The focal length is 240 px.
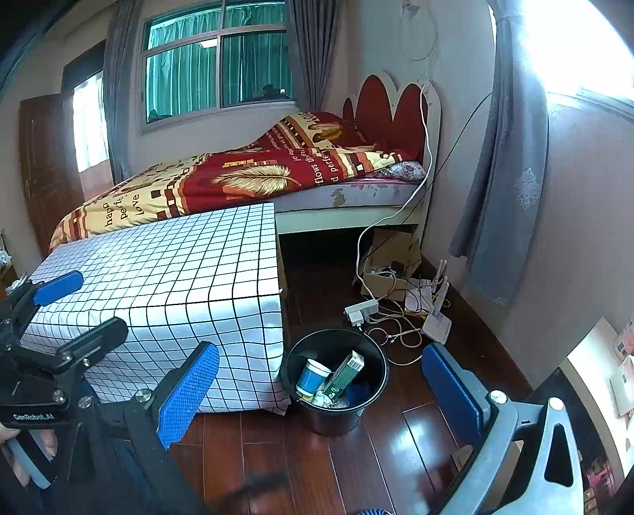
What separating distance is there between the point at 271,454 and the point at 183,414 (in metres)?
0.643

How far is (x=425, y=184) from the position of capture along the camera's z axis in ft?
3.293

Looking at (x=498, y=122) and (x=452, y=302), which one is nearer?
(x=498, y=122)

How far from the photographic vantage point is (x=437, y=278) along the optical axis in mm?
1056

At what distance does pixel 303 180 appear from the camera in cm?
88.5

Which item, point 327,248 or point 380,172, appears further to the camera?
point 327,248

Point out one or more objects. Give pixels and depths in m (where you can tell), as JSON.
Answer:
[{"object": "black bin", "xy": [337, 416]}, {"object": "wooden floor", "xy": [356, 468], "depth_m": 0.497}, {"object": "green carton", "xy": [344, 372], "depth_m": 0.573}]

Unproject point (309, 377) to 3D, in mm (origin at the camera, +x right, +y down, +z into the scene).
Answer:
(-25, 267, 590)

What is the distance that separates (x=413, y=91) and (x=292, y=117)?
1094mm

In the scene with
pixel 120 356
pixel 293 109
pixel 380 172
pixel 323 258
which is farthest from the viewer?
pixel 293 109

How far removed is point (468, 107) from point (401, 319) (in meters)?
0.936

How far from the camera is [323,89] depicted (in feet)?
5.913

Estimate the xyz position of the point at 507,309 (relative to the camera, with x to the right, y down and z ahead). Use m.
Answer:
(0.686, 0.130, 0.692)

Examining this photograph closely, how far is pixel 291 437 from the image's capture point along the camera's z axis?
0.579 metres

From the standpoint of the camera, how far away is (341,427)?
545 millimetres

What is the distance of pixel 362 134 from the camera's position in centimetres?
154.5

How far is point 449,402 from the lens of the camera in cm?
8.0

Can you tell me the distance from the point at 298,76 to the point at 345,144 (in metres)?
1.005
